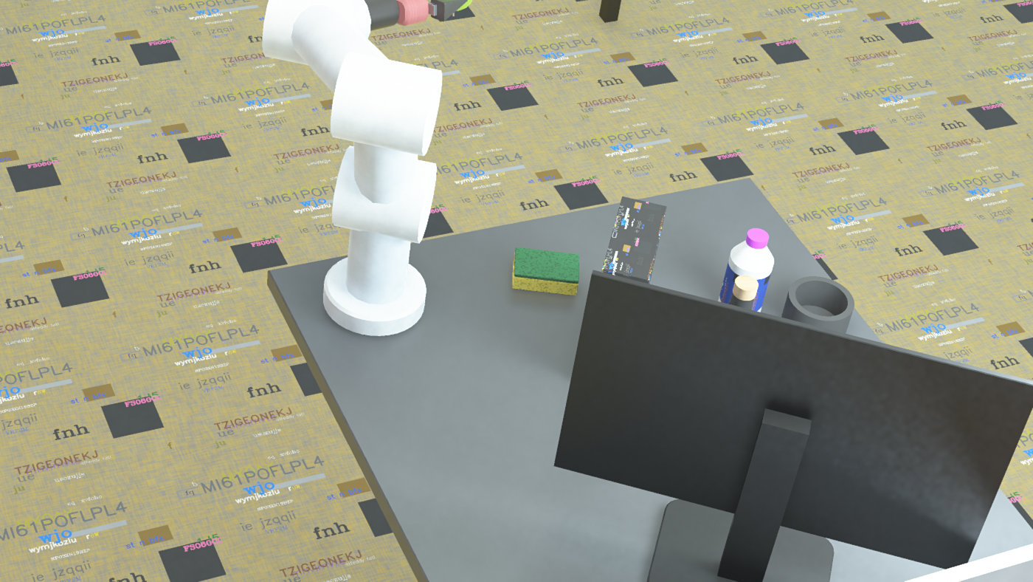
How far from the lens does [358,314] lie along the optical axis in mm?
2654

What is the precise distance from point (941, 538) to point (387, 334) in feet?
2.631

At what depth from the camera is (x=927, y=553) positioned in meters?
2.343

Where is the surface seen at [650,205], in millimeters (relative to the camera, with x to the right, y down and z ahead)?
(180, -115, 2630)

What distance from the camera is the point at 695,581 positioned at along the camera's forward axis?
2.404 meters

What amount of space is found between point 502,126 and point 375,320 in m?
2.001

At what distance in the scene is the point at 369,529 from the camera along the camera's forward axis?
361.8 centimetres

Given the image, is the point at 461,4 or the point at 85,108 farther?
the point at 85,108

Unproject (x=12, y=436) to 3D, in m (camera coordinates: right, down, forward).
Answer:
(-0.948, 0.274, 3.681)

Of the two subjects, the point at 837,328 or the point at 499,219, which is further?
the point at 499,219

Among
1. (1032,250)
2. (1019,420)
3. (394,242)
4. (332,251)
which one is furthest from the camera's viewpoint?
(1032,250)

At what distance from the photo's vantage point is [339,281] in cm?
270.0

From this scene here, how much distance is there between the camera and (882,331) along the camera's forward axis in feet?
13.844

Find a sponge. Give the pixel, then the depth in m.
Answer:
(545, 271), 2.778 m

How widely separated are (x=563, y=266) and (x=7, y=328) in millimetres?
1549

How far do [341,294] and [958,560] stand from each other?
0.899m

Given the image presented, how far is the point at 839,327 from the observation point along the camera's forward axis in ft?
9.061

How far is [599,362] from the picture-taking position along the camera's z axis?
7.463 feet
